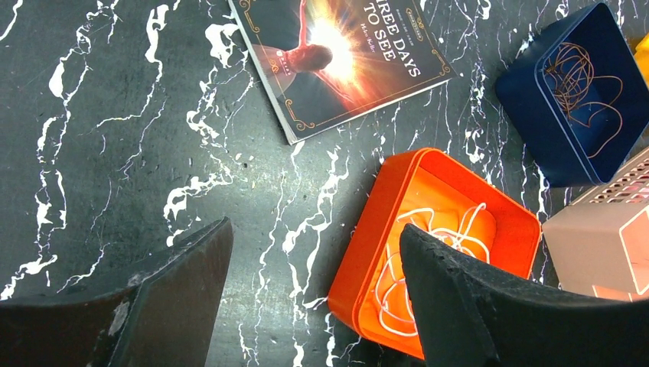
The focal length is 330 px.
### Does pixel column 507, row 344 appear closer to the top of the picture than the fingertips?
Nope.

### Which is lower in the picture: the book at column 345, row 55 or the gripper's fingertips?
The gripper's fingertips.

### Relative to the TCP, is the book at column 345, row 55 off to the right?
Yep.

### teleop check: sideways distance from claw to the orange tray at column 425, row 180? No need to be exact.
122 millimeters right.

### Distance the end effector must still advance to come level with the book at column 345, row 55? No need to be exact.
232 millimeters.

